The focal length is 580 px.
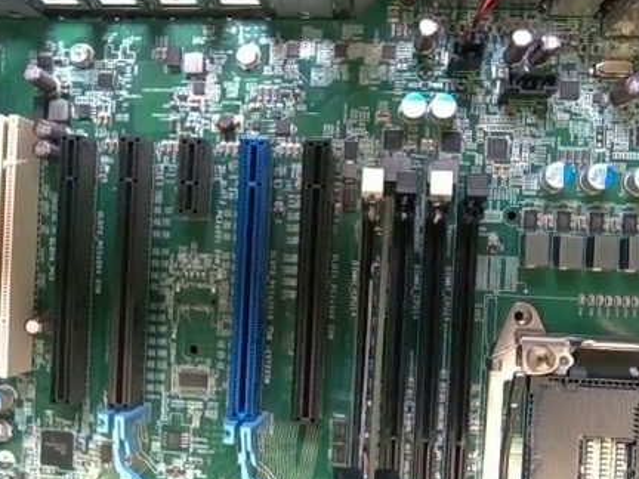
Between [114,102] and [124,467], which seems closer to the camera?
[124,467]

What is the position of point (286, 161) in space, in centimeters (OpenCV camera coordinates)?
(-1.1, -2.6, 19.7)

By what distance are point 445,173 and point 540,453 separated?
0.310 feet

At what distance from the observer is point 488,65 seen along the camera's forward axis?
192 mm

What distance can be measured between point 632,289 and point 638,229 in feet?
0.062

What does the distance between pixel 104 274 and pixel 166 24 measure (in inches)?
3.48

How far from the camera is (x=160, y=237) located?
199mm

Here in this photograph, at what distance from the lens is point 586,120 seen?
0.188 meters

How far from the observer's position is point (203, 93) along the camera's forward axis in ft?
0.656

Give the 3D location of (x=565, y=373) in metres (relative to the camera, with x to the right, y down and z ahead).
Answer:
(0.078, 0.043, 0.182)

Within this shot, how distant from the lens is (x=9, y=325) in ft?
0.616

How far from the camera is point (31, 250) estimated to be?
0.198 metres

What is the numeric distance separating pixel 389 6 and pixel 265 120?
0.056 m

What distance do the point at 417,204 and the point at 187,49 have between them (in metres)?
0.095

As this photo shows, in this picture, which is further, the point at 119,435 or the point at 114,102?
the point at 114,102

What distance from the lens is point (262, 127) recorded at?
19.8 centimetres

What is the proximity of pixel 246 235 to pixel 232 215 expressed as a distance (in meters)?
0.014

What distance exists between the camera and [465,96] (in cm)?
19.2

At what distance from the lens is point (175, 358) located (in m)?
0.197

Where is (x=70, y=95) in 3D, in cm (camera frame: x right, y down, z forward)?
(-8.7, -5.0, 20.5)
